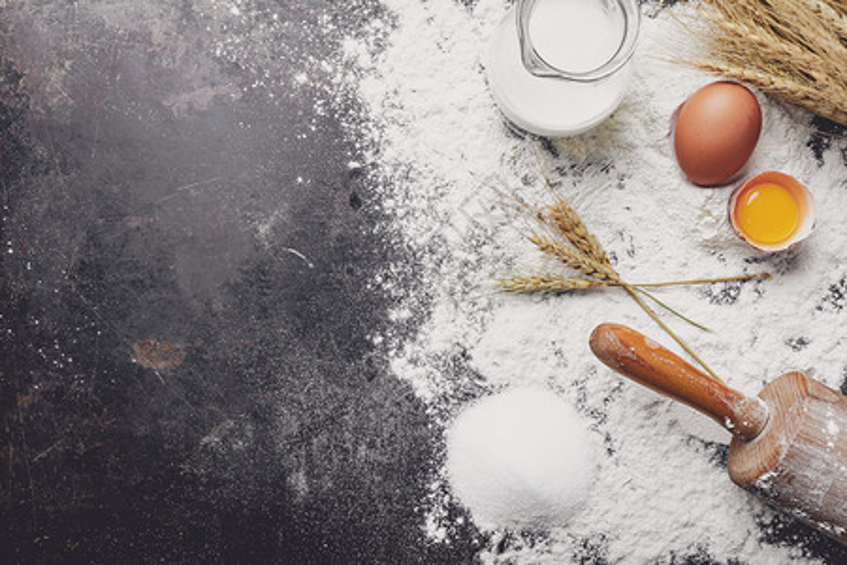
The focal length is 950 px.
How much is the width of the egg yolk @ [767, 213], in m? That'd be about 0.036 m.
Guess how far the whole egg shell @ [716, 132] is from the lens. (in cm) The whole egg shell @ [716, 132] sits about 51.1 cm away.
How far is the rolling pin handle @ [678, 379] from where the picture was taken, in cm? The camera is 50.2 cm from the rolling pin handle @ [678, 379].
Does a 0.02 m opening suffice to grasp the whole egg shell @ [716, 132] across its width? No.
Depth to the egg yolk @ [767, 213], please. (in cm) That's 53.8 cm.
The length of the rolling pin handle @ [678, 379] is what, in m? Around 0.103 m long.
